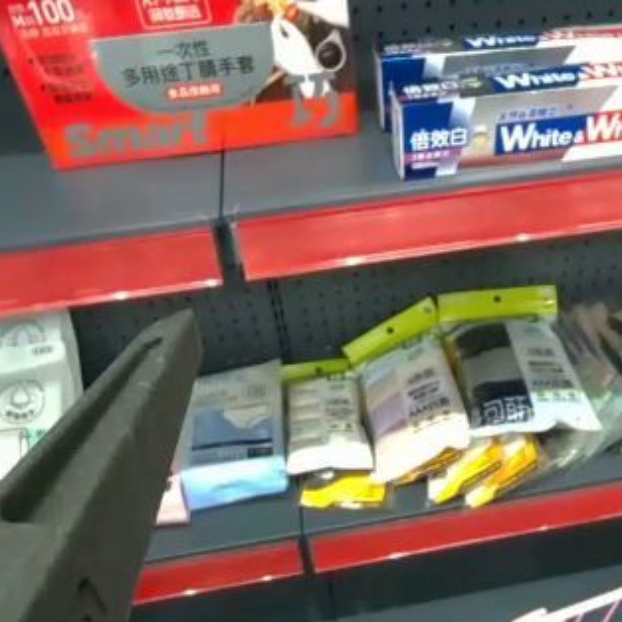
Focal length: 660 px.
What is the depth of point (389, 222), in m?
0.453
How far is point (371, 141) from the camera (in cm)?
51.7
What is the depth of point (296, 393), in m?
0.834
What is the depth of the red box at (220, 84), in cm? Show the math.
Physical span ~ 23.6 cm
Opposite edges: (18, 84), (355, 84)
Apparent span = 355 - 18 = 337 px
Distance = focal length * physical span / apparent span = 660 * 23.6 / 337 = 46.2 cm
